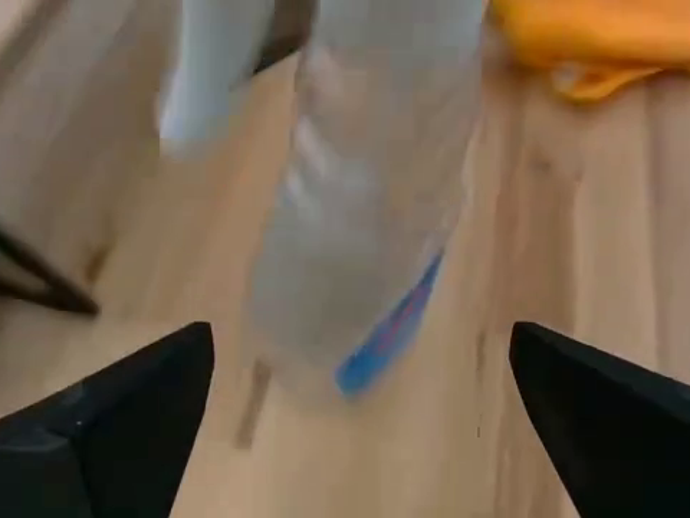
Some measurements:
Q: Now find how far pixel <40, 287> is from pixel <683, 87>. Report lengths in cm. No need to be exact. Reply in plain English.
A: Measured point to point, pixel <683, 87> and pixel <40, 287> are 50 cm apart.
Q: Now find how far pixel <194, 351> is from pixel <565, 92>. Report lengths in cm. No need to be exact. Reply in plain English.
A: Measured point to point, pixel <565, 92> and pixel <194, 351> are 38 cm apart.
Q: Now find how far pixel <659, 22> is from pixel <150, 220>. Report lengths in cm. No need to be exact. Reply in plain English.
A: Measured point to point, pixel <150, 220> and pixel <659, 22> are 41 cm apart.
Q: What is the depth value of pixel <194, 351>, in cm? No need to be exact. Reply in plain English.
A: Seen from the camera, pixel <194, 351> lies at a depth of 9 cm.
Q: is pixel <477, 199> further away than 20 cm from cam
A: Yes.
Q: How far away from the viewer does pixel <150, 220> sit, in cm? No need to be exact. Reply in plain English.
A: In this image, the depth of pixel <150, 220> is roughly 32 cm.
